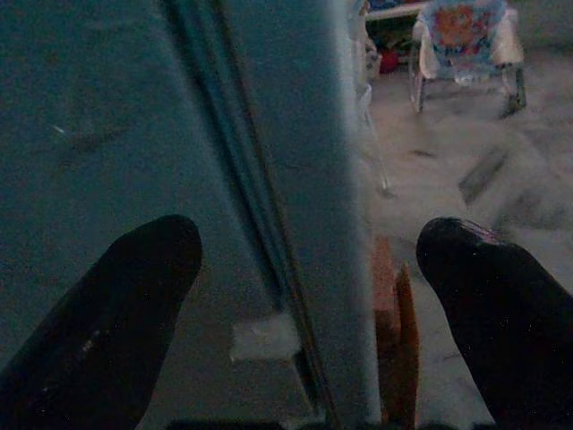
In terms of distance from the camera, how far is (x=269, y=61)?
10.1 cm

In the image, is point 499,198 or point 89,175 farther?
point 499,198

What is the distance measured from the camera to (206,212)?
133 millimetres

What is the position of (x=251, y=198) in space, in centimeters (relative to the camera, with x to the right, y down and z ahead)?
(-1.4, -0.6, 13.0)

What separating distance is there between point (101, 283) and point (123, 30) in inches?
2.71

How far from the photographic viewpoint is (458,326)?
8.3 centimetres

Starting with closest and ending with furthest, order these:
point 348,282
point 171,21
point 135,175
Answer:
point 171,21 < point 135,175 < point 348,282

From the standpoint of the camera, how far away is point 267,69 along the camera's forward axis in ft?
0.34

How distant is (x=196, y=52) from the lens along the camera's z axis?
100mm

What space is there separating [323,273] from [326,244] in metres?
0.02

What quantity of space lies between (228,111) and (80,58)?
4.2 cm

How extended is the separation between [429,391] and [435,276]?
2.592 ft

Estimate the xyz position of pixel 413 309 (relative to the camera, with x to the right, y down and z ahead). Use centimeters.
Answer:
(27.6, 21.0, 81.6)

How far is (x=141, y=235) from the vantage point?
0.276 feet

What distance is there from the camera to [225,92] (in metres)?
0.11

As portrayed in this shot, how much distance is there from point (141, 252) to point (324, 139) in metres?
0.07

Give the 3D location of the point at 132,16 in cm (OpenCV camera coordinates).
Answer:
(-4.1, -5.1, 9.4)

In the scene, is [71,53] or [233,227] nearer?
[71,53]

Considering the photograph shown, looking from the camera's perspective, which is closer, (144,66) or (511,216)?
(144,66)

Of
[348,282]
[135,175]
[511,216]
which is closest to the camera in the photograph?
[135,175]

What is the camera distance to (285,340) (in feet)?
0.61

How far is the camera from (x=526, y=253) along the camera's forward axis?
0.07 meters

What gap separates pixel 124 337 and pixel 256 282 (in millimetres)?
95
